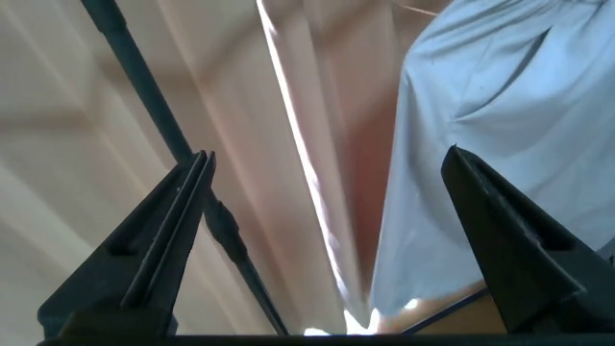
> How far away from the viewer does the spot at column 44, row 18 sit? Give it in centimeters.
34.5 centimeters.
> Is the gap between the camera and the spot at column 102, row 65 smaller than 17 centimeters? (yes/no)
No.
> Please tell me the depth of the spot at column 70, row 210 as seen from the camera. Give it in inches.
18.8 inches.
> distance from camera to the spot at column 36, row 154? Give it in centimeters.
41.9 centimeters.
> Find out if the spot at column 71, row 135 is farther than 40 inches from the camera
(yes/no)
No.
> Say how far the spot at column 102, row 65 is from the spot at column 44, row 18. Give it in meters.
0.068 meters.
